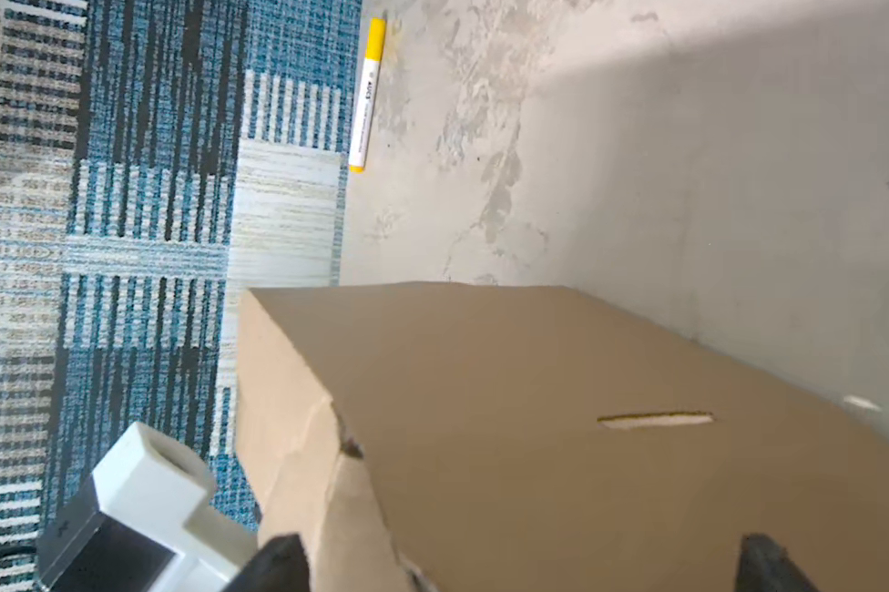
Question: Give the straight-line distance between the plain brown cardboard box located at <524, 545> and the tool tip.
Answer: 11 mm.

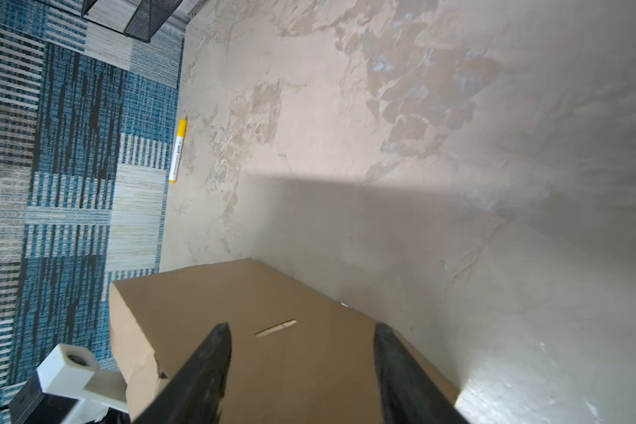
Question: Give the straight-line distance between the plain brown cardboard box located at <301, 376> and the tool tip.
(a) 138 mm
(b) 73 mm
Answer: b

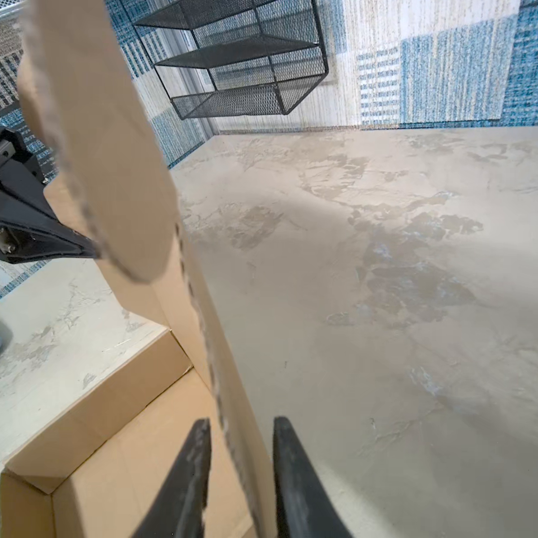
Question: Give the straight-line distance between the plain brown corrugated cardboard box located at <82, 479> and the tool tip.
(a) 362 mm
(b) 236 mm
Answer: b

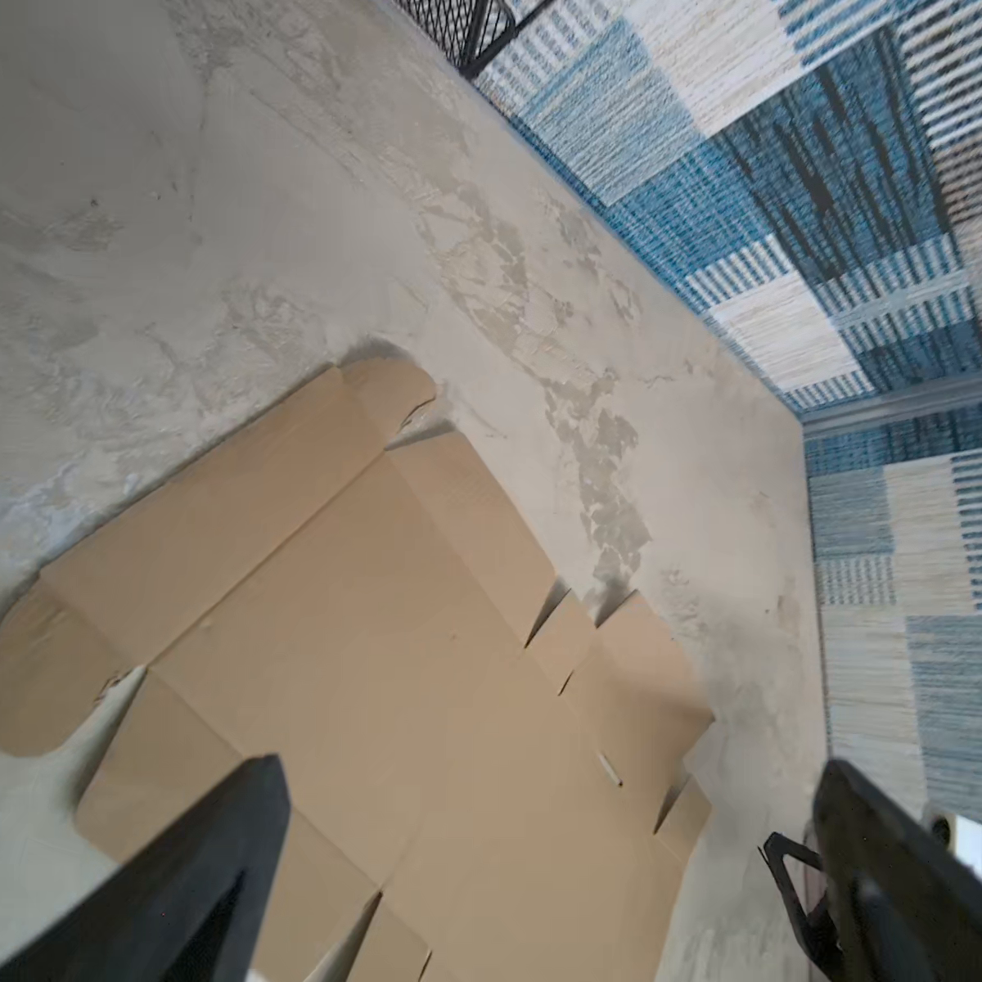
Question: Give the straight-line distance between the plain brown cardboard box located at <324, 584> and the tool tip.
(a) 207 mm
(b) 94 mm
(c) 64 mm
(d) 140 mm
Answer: a

